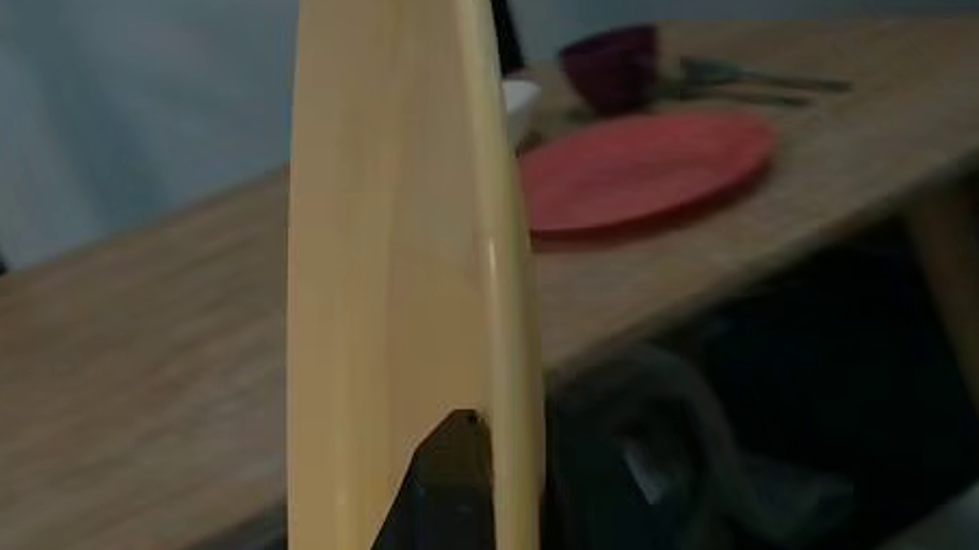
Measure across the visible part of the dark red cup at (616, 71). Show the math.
Actual size: about 8.2 cm
Edge pixels: (569, 81), (658, 63)
Size in the image = sqrt((658 - 569)^2 + (81 - 63)^2) = 91 px
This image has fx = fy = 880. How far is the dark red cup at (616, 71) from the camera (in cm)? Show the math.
Distance = focal length * actual size / size in the image = 880 * 8.2 / 91 = 79.3 cm
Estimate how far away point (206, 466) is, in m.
0.428
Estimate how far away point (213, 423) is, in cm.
46.7
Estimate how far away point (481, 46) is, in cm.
7.6
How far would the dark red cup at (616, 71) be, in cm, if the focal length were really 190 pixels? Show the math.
Distance = focal length * actual size / size in the image = 190 * 8.2 / 91 = 17.1 cm
